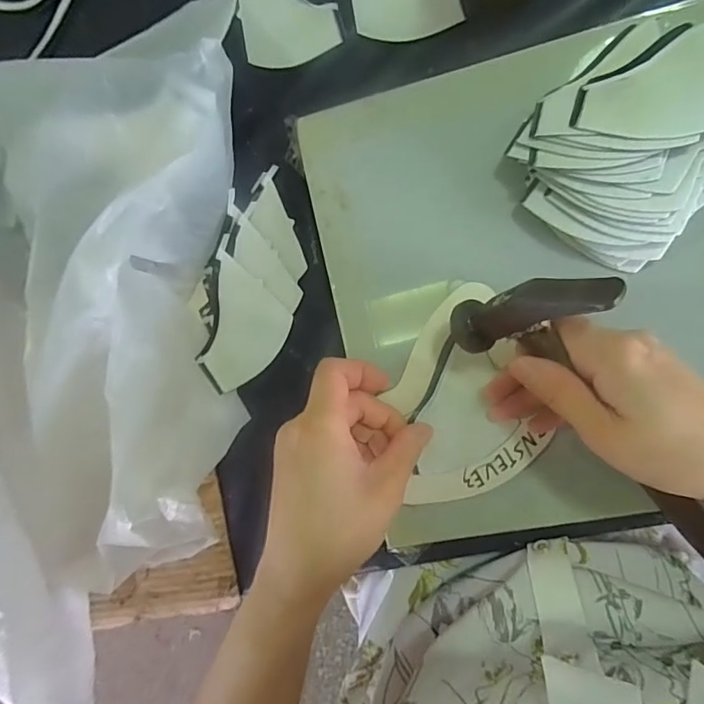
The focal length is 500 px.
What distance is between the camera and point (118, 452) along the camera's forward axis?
29.2 centimetres

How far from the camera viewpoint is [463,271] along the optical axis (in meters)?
0.310

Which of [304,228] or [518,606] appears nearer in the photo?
[518,606]

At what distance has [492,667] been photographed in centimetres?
26.1

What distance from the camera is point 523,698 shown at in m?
0.222

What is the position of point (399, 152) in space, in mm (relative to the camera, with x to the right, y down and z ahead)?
(30, -127, 307)

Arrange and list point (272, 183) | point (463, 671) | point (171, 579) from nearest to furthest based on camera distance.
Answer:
point (463, 671) → point (272, 183) → point (171, 579)

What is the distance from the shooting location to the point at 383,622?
1.270ft

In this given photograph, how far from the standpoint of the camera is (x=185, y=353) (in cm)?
34.6

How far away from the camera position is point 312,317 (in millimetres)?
355

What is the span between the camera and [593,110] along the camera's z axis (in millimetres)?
251

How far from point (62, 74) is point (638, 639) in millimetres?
450

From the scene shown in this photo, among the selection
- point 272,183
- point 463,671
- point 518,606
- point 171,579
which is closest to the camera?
point 463,671

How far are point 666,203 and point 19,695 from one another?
17.70 inches

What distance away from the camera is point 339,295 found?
326 mm

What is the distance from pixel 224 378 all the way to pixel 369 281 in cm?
12.2

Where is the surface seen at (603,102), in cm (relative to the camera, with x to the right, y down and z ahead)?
(13.5, -13.4, 25.0)

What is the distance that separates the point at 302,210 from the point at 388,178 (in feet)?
0.218

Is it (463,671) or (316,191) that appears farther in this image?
(316,191)

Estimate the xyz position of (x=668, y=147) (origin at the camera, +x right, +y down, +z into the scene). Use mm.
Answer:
(164, -106, 242)

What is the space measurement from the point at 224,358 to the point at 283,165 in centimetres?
14.0

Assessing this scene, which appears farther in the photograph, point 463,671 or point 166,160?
point 166,160

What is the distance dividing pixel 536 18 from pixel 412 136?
0.359 ft
